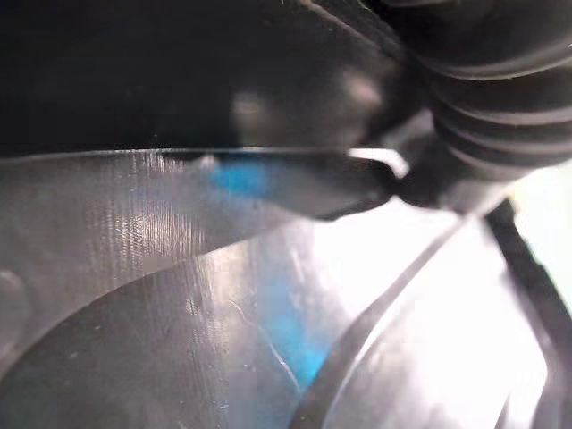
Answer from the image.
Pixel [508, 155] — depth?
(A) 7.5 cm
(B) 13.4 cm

(A)

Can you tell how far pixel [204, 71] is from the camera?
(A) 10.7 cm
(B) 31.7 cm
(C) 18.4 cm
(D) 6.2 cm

(D)

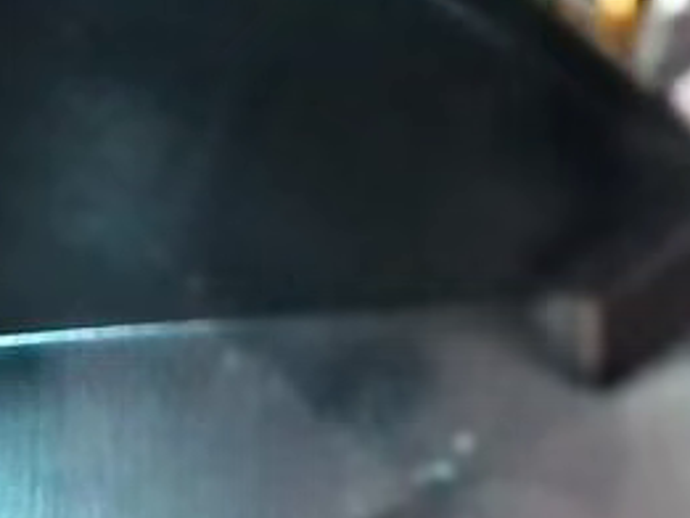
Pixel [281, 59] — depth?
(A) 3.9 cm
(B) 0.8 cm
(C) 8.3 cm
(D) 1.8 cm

(C)

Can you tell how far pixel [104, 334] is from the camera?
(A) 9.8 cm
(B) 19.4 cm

(A)

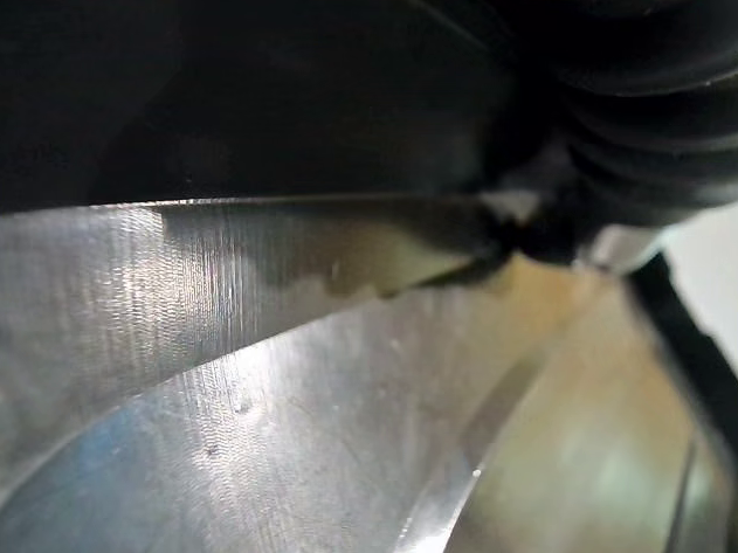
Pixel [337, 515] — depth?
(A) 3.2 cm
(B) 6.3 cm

(B)

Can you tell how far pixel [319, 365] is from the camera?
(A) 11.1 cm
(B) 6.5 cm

(B)

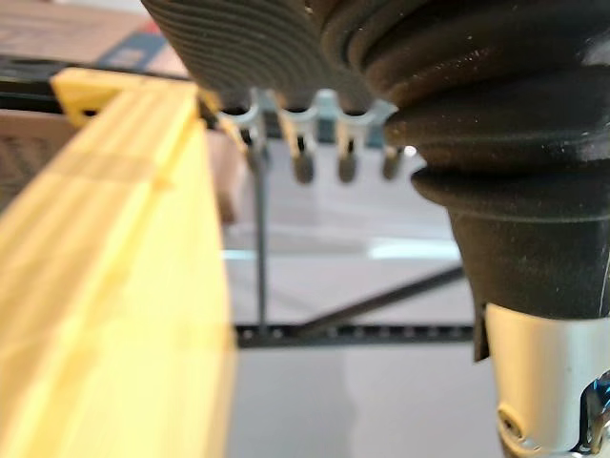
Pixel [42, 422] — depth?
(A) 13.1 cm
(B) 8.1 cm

(B)

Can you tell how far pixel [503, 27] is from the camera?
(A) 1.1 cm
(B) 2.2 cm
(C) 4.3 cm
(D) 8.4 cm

(C)

